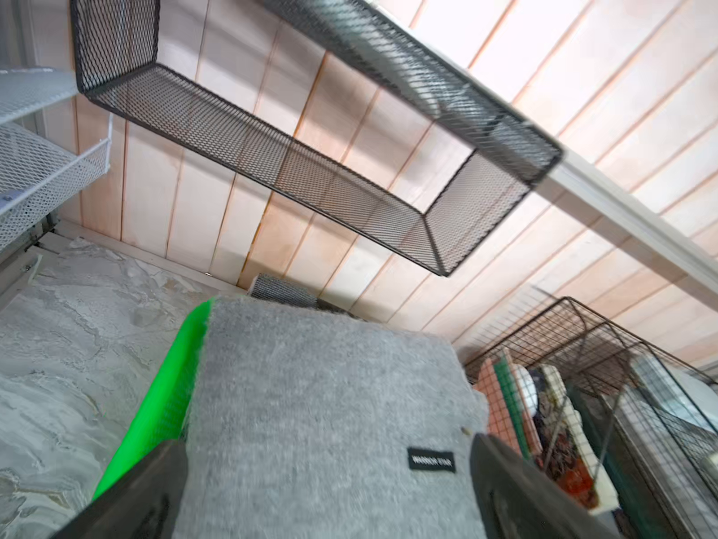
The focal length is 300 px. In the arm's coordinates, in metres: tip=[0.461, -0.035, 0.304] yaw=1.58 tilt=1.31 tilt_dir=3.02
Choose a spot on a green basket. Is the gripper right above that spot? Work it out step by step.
Green basket: pixel (161, 416)
Where the gripper would land: (218, 532)
Offset right in the image: about -0.058 m
Offset up in the image: about 0.075 m
Image right, in the arm's axes = (cos(yaw), sin(yaw)) = (cos(1.58), sin(1.58)) = (-0.009, 1.000)
Image up, in the arm's axes = (-sin(yaw), cos(yaw)) = (-1.000, -0.009)
Move = offset right * image right + offset up * image up = -0.058 * (-0.009, 1.000) + 0.075 * (-1.000, -0.009) = (-0.074, -0.059) m
Target = tip + move = (0.461, -0.035) + (-0.074, -0.059) = (0.387, -0.094) m
Length of the move = sqrt((-0.074)^2 + (-0.059)^2) = 0.095 m
Lined up (within 0.02 m)? 0.095 >= 0.02, so no
